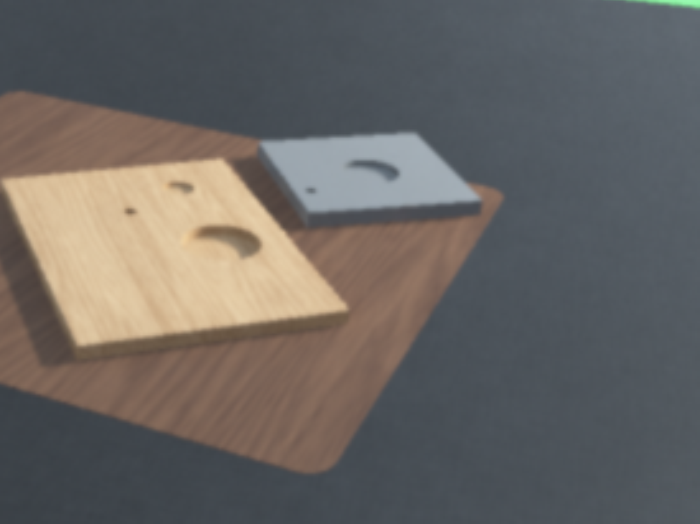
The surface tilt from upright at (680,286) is 90 degrees.
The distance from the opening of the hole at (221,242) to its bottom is 0.7 cm.
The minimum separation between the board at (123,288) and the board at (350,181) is 2.3 cm.
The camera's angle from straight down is 63 degrees.
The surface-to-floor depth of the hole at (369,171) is 0.5 cm.
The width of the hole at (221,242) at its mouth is 4.7 cm.
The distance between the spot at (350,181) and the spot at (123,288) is 20.2 cm.
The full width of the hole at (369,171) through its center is 3.8 cm.
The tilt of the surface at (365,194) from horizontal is 3 degrees.
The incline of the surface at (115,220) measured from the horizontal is 1 degree.
